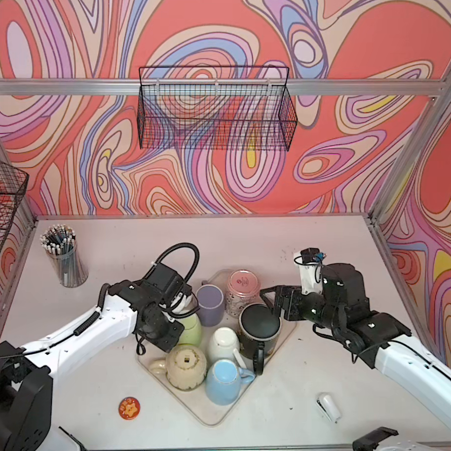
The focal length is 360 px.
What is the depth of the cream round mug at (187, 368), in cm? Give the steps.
Edges: (187, 344), (187, 391)
True size ~ 10.1 cm
Size in pixels = 391 - 344 = 47 px
Depth = focal length * true size / size in pixels = 360 * 10.1 / 47 = 77.4 cm
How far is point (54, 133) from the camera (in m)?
1.033
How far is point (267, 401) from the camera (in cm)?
85.3
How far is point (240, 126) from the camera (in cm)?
103.4
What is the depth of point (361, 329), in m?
0.578
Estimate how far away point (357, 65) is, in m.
0.905
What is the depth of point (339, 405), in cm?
84.2
